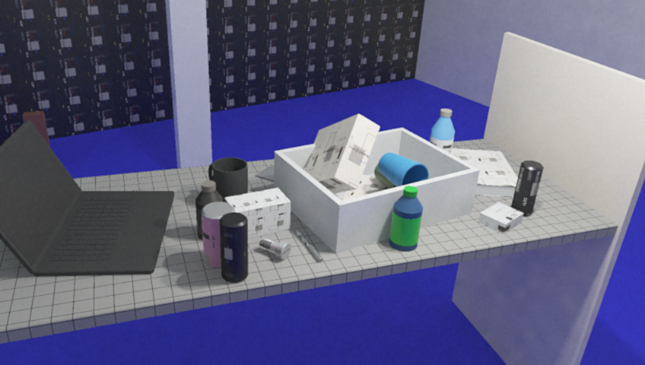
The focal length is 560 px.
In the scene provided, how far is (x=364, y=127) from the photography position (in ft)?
4.170

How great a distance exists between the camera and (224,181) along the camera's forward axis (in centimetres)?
130.1

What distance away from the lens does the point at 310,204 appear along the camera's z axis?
1.263 metres

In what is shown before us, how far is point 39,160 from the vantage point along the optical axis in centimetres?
124.4

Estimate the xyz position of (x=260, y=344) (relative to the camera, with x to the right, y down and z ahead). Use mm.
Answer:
(-211, 553, 1901)

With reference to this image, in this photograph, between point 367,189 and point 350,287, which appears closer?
point 367,189

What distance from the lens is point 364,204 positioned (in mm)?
1187

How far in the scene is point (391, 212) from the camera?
4.069 ft

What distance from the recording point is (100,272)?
42.87 inches

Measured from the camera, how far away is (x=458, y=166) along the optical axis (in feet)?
4.538

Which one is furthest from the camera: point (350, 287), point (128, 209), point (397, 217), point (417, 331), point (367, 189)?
point (350, 287)

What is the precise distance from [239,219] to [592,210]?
37.00 inches

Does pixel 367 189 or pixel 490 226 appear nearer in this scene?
pixel 490 226

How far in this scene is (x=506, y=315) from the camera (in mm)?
1853

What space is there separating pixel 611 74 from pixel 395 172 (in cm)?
58.5

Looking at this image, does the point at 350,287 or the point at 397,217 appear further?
the point at 350,287

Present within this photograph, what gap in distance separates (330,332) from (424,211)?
84.4 centimetres

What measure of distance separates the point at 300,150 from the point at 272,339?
82.6 cm

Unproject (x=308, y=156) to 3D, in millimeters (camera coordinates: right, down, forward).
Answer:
(-36, -67, 1419)

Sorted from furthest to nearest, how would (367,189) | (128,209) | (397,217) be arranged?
(367,189)
(128,209)
(397,217)

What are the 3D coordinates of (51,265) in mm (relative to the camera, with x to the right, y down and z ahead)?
(-531, 163, 1094)

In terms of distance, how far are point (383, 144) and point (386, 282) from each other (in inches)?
34.71

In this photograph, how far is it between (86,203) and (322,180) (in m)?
0.559
